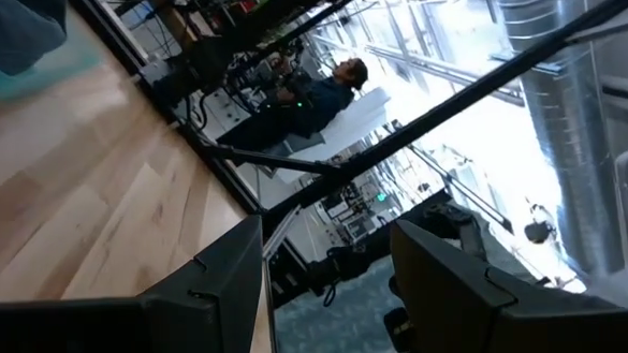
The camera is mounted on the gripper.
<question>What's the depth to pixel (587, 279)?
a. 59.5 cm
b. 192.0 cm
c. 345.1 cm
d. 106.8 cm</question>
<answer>c</answer>
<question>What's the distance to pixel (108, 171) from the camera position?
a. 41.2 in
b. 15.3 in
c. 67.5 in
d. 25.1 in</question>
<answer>b</answer>
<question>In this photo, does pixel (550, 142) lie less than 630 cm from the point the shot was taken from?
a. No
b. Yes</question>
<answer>b</answer>
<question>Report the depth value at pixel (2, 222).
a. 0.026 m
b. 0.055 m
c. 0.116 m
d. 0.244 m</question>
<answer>d</answer>
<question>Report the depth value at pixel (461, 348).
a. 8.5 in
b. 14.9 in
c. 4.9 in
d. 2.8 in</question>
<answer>d</answer>
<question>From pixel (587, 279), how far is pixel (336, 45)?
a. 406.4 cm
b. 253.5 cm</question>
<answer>a</answer>
